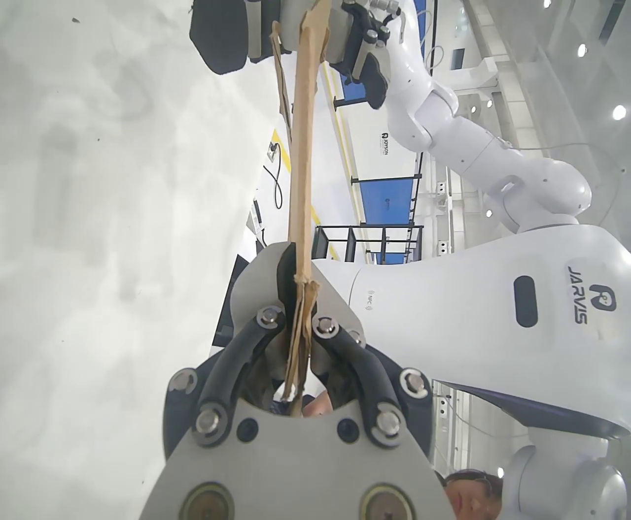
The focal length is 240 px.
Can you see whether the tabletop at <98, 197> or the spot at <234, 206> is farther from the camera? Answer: My answer is the spot at <234, 206>.
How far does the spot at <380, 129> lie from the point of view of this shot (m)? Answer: 3.349 m, roughly.
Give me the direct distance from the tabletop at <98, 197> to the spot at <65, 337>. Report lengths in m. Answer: It's about 0.133 m.
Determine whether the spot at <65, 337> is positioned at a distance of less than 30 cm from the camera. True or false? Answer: true
